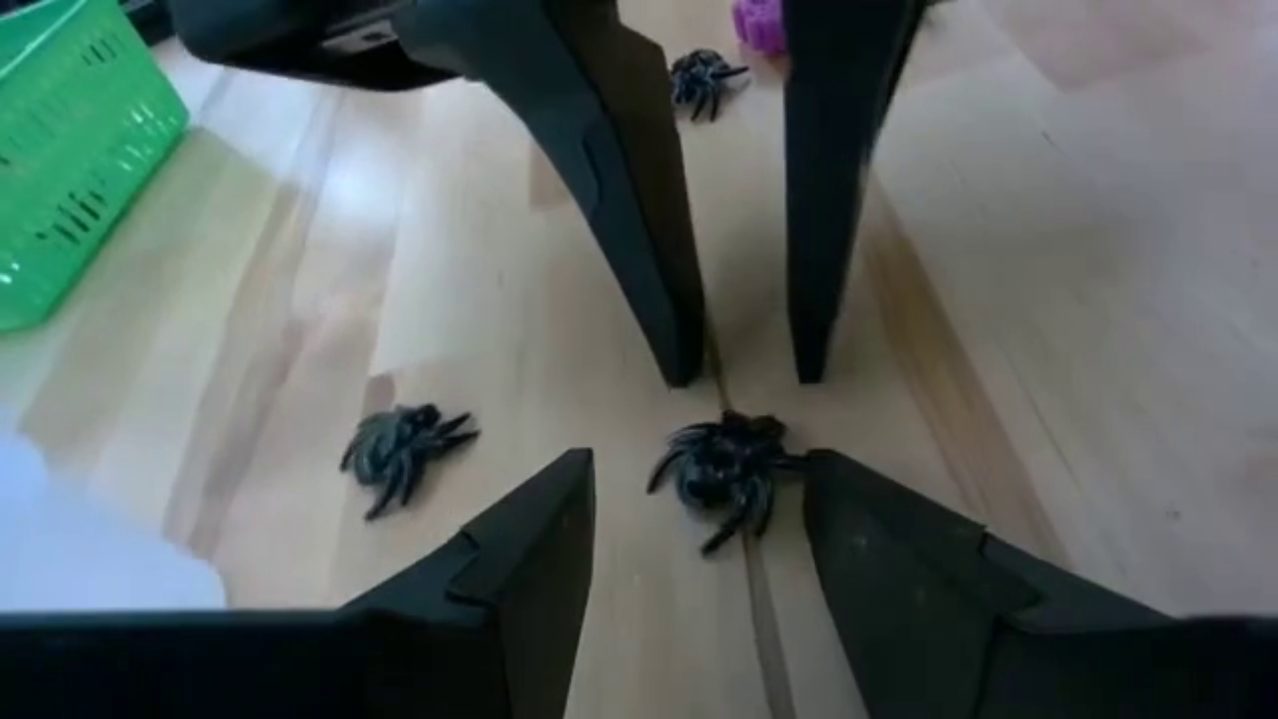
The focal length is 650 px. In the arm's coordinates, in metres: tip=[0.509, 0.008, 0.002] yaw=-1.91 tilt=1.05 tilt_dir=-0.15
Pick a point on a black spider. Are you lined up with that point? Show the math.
Black spider: pixel (723, 466)
Where the gripper would land, going straight down: (712, 492)
Error right in the picture ~ 0.003 m
Error up in the picture ~ 0.004 m
Picture right, in the arm's axes = (cos(yaw), sin(yaw)) = (cos(-1.91), sin(-1.91)) = (-0.333, -0.943)
Picture up, in the arm's axes = (-sin(yaw), cos(yaw)) = (0.943, -0.333)
Move = error right * picture right + error up * picture up = 0.003 * (-0.333, -0.943) + 0.004 * (0.943, -0.333) = (0.003, -0.004) m
Target = tip + move = (0.509, 0.008) + (0.003, -0.004) = (0.512, 0.004) m
Length of the move = sqrt(0.003**2 + (-0.004)**2) = 0.005 m
Lined up (within 0.02 m)? 0.005 < 0.02, so yes
